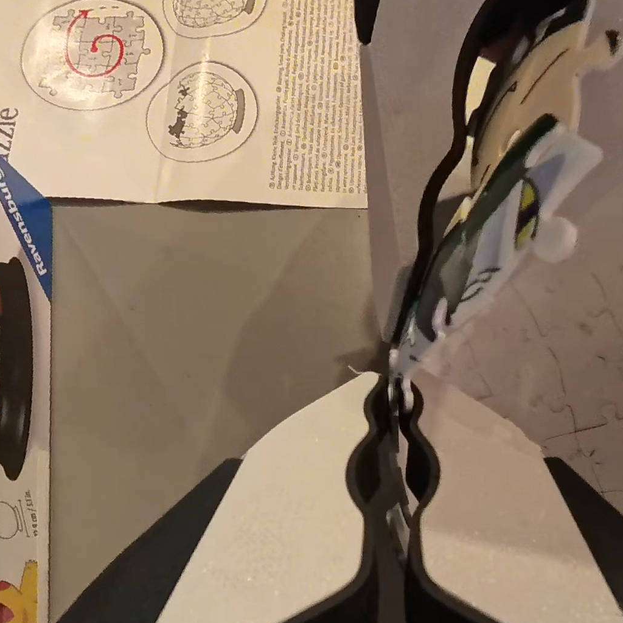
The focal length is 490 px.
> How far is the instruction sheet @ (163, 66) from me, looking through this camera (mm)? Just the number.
268
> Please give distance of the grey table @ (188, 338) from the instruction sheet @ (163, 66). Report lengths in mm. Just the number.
133
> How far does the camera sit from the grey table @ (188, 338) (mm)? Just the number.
213
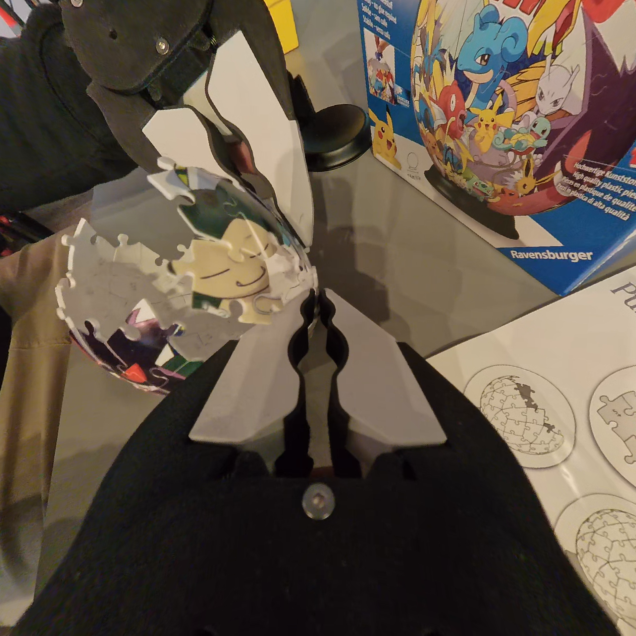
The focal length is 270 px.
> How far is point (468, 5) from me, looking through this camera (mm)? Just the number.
112
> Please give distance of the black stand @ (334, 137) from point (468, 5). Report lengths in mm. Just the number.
159
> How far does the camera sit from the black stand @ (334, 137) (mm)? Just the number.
258
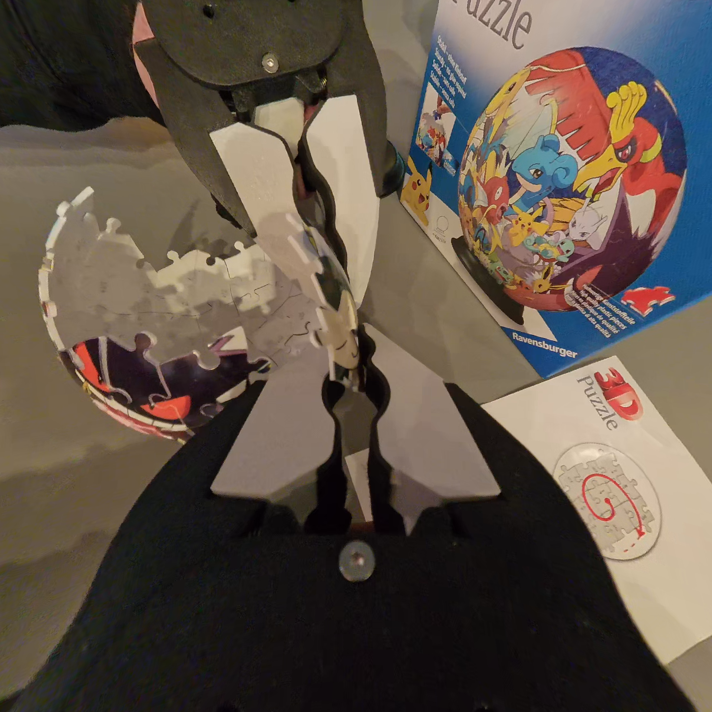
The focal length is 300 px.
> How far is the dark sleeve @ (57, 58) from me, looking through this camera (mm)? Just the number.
171
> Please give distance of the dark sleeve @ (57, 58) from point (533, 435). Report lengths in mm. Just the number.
363
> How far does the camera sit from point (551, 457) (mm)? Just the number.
189
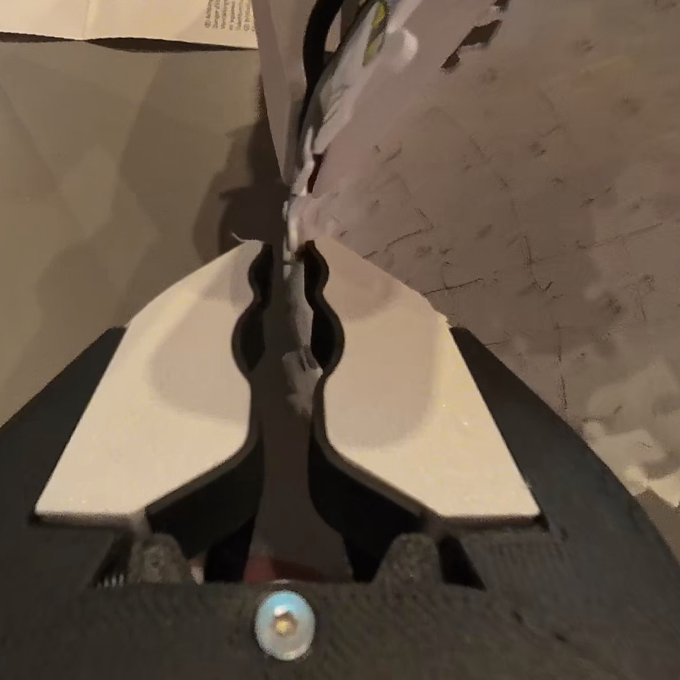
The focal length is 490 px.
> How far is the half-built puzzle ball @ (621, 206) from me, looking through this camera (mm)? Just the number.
137
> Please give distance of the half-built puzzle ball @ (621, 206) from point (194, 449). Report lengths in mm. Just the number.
128
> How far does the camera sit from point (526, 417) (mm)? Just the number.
81
